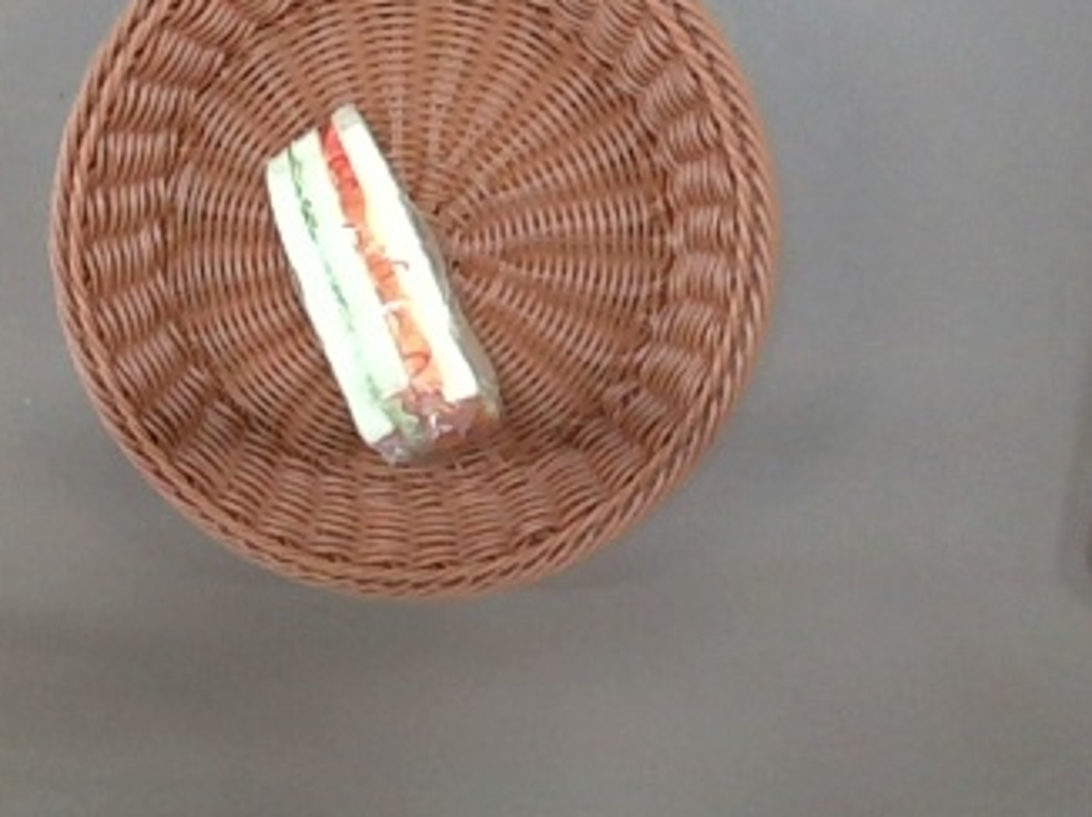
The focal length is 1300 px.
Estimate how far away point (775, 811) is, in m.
0.641
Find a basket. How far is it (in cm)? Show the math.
Pixel: (651, 386)
Opposite edges: (51, 229), (775, 229)
Apparent size = 775 − 51 = 724 px
Actual size ≈ 29.2 cm
Distance = focal length × actual size / apparent size = 1300 × 29.2 / 724 = 52.4 cm
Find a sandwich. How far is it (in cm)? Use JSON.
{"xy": [380, 292], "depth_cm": 48.4}
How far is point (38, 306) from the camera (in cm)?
60.0
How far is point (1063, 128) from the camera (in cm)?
54.5
